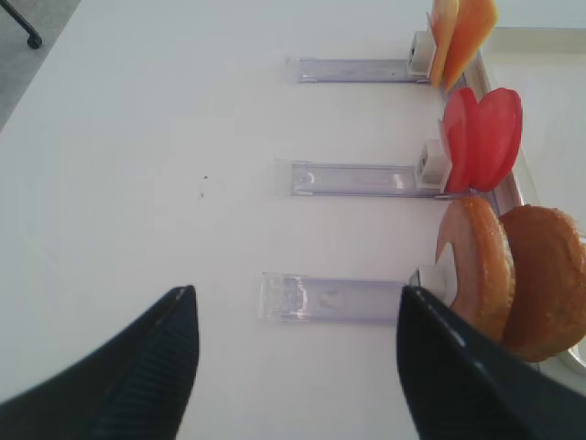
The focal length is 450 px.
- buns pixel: (508, 276)
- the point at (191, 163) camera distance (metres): 0.41
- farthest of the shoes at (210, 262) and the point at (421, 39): not found
